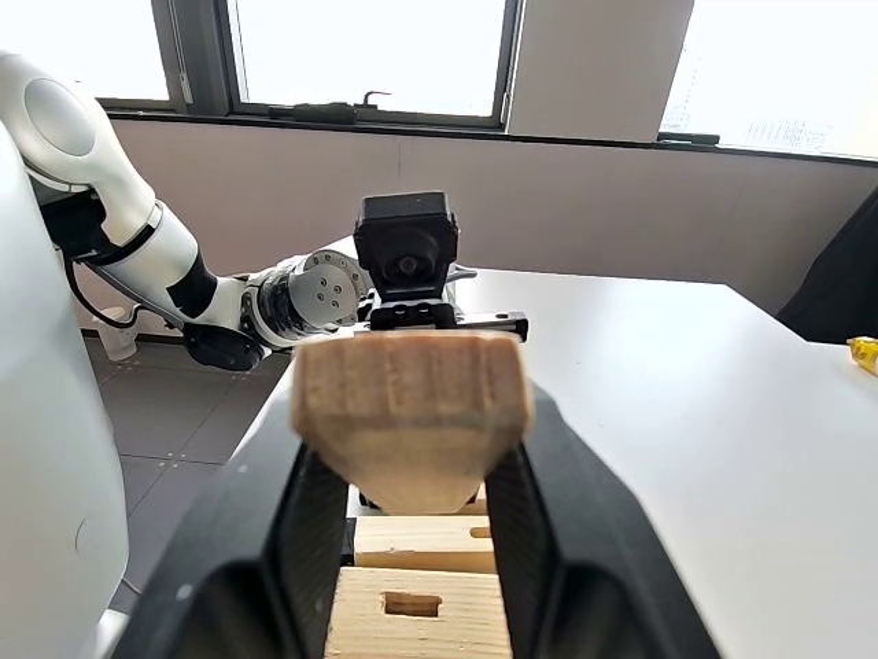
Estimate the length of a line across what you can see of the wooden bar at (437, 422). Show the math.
True size ≈ 3.6 cm
Edges: (292, 422), (528, 422)
Size in the image = 528 - 292 = 236 px
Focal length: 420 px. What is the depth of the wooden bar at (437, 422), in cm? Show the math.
Distance from the camera = focal length × true size / size in the image = 420 × 3.6 / 236 = 6.4 cm
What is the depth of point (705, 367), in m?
0.57
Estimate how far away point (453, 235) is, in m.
0.21
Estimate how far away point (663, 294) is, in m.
0.77
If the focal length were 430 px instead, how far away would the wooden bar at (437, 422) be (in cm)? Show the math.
Distance from the camera = focal length × true size / size in the image = 430 × 3.6 / 236 = 6.6 cm
